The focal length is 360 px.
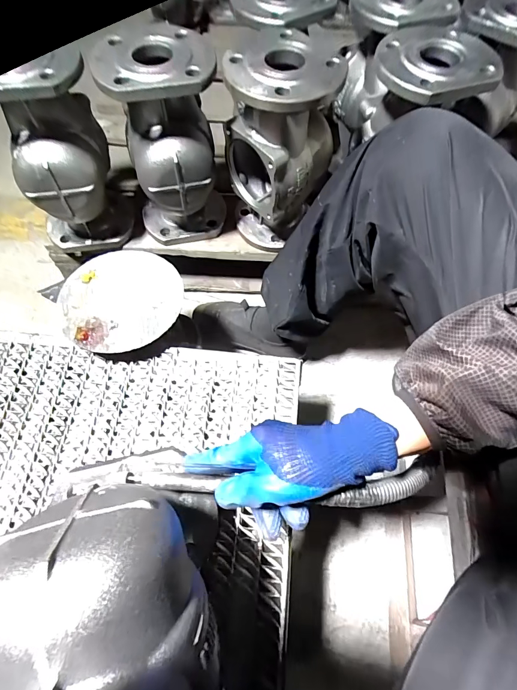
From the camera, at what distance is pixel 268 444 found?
11.90 inches

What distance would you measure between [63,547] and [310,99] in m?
0.498

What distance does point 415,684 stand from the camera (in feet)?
0.791

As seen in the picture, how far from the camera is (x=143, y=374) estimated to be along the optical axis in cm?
48.5

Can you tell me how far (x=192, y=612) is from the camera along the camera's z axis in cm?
22.1

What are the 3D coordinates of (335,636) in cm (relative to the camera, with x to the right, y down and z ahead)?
(11.1, 42.0, 51.8)

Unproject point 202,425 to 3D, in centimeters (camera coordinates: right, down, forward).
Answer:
(-7.1, 10.2, 45.6)

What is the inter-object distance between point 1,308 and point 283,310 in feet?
2.003

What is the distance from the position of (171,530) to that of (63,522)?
0.064m

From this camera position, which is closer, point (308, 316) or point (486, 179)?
point (486, 179)

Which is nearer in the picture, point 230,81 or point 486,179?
point 486,179

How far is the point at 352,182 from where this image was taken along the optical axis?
1.250 feet

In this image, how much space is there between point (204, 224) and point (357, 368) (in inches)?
16.25

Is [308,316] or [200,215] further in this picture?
[200,215]

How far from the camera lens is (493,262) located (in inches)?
12.52

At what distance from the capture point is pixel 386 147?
341 mm

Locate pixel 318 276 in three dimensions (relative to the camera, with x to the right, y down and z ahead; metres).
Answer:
(0.083, -0.095, 0.499)

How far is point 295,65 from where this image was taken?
486 millimetres

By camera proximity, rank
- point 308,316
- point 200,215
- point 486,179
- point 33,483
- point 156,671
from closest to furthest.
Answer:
point 156,671 → point 486,179 → point 33,483 → point 308,316 → point 200,215

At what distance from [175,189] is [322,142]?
0.239m

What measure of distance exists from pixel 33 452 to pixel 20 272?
520 millimetres

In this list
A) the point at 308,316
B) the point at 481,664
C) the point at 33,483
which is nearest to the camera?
the point at 481,664

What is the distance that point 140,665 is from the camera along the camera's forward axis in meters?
0.185
